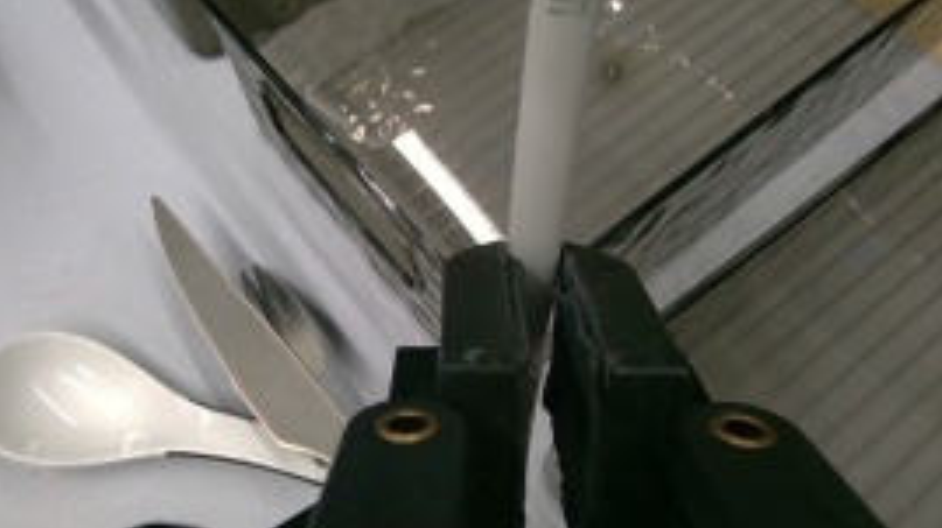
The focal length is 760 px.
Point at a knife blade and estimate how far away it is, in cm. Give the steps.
Location: (292, 407)
Edges: (213, 350), (258, 315)
Size in pixels = sqrt((258 - 213)**2 + (350 - 315)**2) = 57 px
True size ~ 1.7 cm
Depth = focal length * true size / size in pixels = 760 * 1.7 / 57 = 22.7 cm
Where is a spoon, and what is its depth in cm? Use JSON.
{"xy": [64, 403], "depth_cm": 25.8}
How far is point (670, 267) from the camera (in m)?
0.276
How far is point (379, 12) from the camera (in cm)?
31.3
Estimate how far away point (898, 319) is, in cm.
26.3
